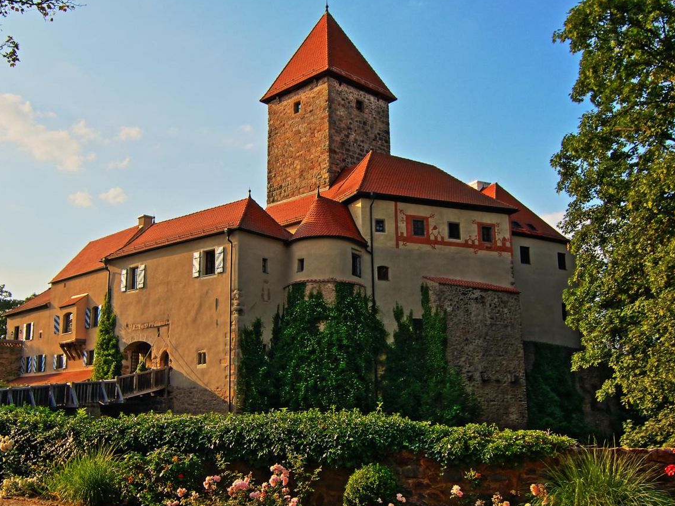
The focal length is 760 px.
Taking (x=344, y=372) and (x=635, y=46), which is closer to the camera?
(x=635, y=46)

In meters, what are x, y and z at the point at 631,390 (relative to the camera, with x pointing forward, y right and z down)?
(18.59, 7.15, 3.34)

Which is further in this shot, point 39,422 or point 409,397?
point 409,397

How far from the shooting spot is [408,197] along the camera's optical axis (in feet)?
98.2

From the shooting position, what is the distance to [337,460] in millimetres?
10228

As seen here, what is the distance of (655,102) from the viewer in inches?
773

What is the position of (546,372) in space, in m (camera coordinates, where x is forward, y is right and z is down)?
(31.29, 8.53, 4.89)

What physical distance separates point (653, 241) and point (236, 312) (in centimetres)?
1417

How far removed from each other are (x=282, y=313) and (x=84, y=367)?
1213 centimetres

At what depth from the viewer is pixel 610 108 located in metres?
21.4

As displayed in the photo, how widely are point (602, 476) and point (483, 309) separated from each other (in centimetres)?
2057

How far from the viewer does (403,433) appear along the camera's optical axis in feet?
33.9

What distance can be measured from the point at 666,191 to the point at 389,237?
1299 centimetres

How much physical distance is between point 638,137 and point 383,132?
16827mm

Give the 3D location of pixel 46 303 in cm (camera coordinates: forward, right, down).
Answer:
(3909, -1493, 259)

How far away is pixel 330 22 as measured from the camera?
38.3 m

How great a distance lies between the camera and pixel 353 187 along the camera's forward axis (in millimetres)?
30293

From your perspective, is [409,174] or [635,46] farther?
[409,174]

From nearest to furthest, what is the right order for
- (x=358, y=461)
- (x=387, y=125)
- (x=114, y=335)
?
1. (x=358, y=461)
2. (x=114, y=335)
3. (x=387, y=125)

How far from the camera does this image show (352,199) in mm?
29865

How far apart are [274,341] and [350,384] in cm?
341

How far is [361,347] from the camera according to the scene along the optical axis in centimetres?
2673

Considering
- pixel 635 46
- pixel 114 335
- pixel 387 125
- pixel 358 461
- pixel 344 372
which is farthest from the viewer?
pixel 387 125
